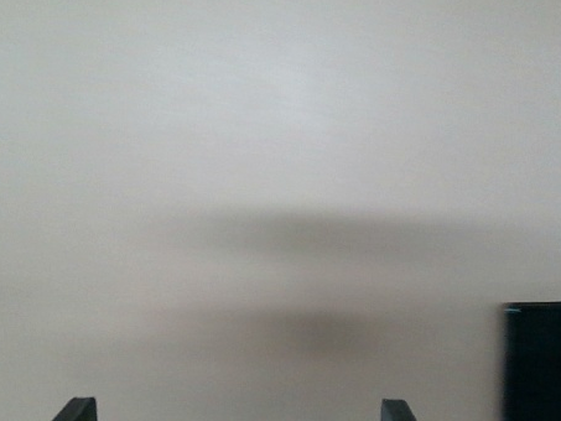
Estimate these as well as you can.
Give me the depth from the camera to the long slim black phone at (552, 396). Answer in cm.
Around 37.4 centimeters
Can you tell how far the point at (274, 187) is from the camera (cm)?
Around 36.2 centimeters
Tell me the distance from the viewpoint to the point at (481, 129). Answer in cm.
Around 35.1 centimeters
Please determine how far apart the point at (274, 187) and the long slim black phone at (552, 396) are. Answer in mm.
Around 274 millimeters
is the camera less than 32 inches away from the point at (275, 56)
Yes
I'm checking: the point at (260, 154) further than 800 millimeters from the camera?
No
